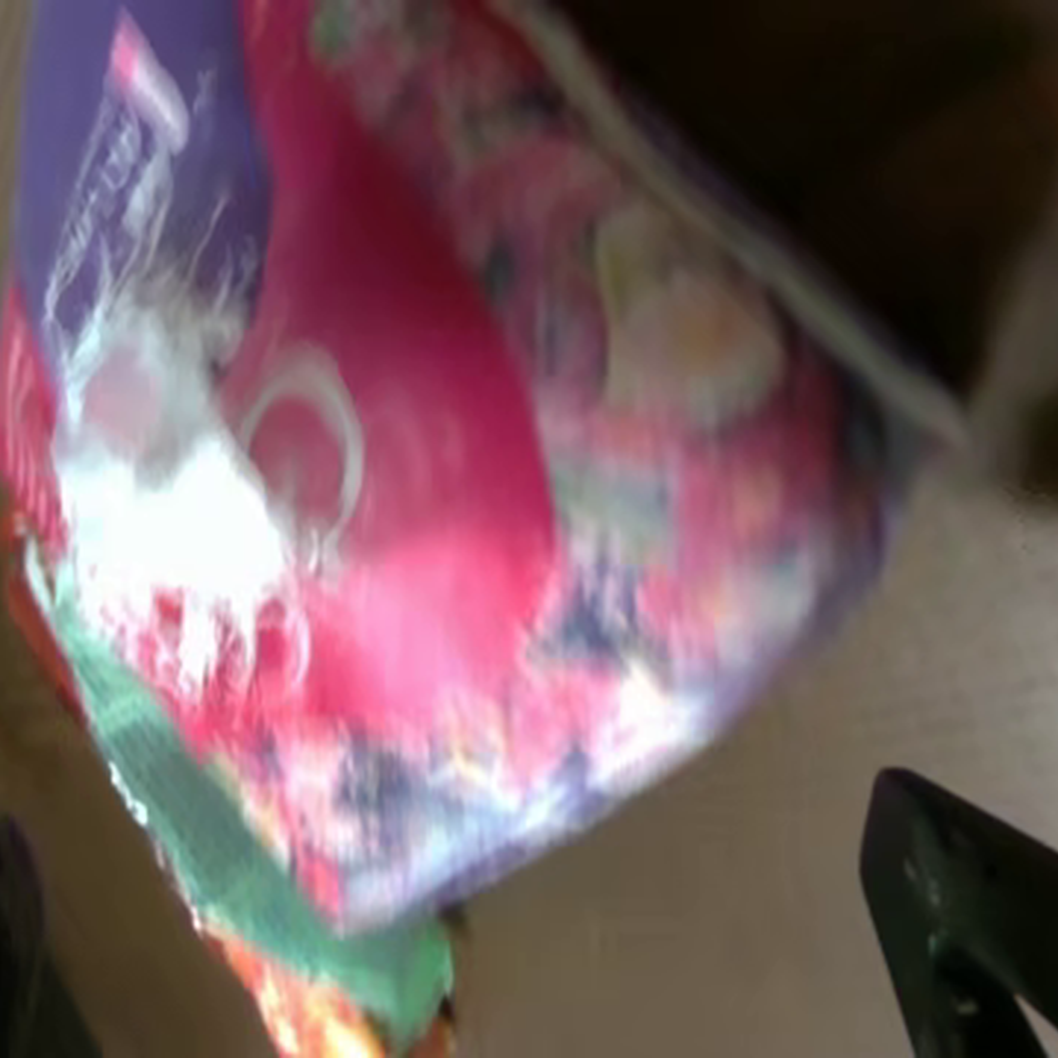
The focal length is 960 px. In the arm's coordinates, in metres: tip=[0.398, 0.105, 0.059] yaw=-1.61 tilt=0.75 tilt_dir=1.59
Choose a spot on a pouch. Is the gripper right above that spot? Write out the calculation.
Pouch: pixel (433, 442)
Where the gripper would land: (520, 793)
Offset right in the image ≈ -0.008 m
Offset up in the image ≈ 0.042 m
Image right, in the arm's axes = (cos(yaw), sin(yaw)) = (cos(-1.61), sin(-1.61)) = (-0.039, -0.999)
Image up, in the arm's axes = (-sin(yaw), cos(yaw)) = (0.999, -0.039)
Move = offset right · image right + offset up · image up = -0.008 · (-0.039, -0.999) + 0.042 · (0.999, -0.039) = (0.042, 0.006) m
New position = tip + move = (0.398, 0.105) + (0.042, 0.006) = (0.440, 0.111) m
Distance to move = √(0.042² + 0.006²) = 0.042 m
Lined up (within 0.02 m)? 0.042 ≥ 0.02, so no
